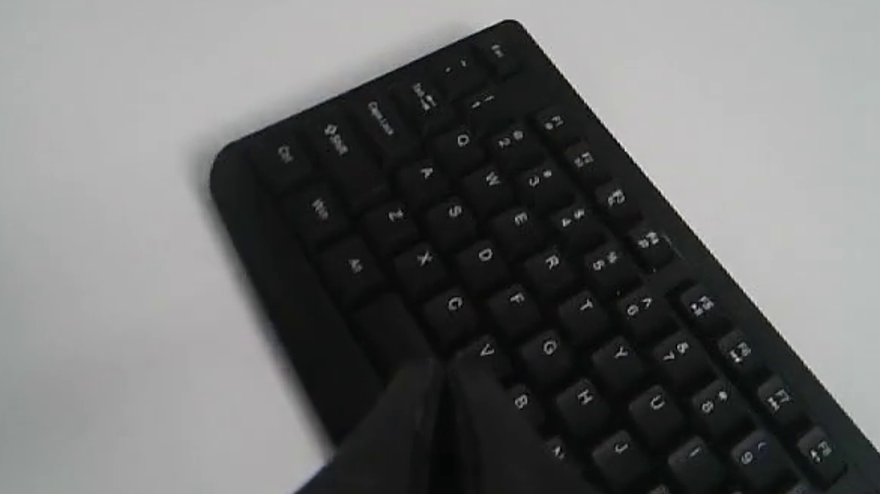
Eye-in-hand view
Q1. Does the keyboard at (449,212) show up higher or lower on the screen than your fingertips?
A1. higher

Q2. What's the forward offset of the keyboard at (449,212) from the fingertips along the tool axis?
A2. ~0.145 meters

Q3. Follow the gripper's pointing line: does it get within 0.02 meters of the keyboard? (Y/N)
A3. Y

